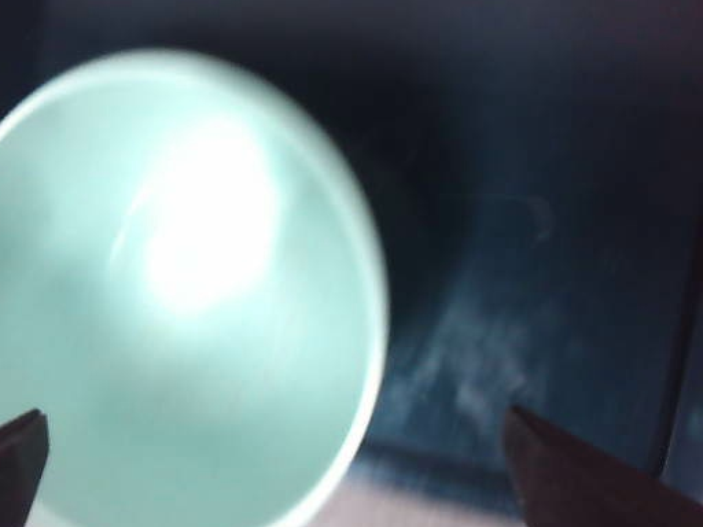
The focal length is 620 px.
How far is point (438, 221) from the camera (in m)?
0.18
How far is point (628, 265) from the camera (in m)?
0.17
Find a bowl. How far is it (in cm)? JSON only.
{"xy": [158, 275], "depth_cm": 20.6}
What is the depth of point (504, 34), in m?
0.17
